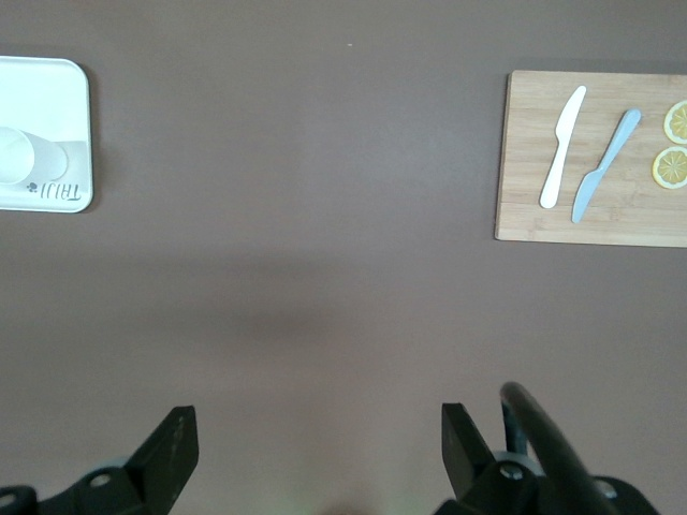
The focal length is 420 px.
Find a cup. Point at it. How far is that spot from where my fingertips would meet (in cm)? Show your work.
Where the fingertips would meet: at (318, 410), depth ≈ 16.4 cm
Cup: at (27, 159), depth ≈ 62.0 cm
Forward = object depth − fingertip depth = 62.0 − 16.4 = 45.6 cm
Right of the fingertips ≈ -46.9 cm
Down from the fingertips ≈ -21.0 cm
Distance = √(forward² + right² + down²) = √(45.6² + (-46.9)² + (-21.0)²) = 68.7 cm
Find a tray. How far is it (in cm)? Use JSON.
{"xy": [48, 91], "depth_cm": 60.3}
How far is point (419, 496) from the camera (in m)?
0.683
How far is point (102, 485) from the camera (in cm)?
10.1
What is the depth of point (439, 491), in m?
0.681
